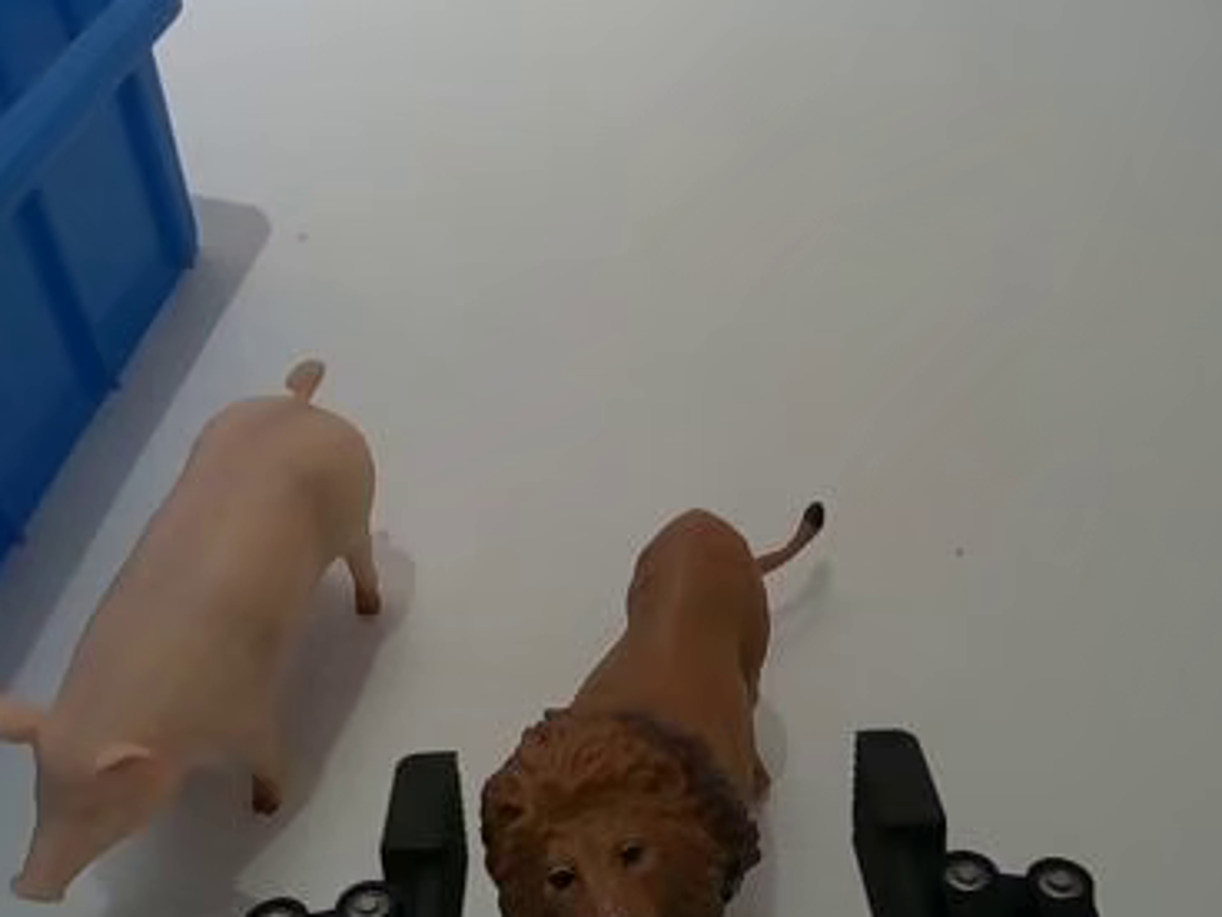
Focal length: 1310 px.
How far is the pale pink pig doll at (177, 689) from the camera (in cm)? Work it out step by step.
Actual span: about 8.4 cm
Edges: (24, 865), (374, 465)
Apparent span = sqrt((374 - 24)^2 + (865 - 465)^2) = 532 px
Distance = focal length * actual span / apparent span = 1310 * 8.4 / 532 = 20.7 cm
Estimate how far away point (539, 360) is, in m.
0.304
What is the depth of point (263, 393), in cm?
29.7
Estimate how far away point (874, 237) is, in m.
0.334
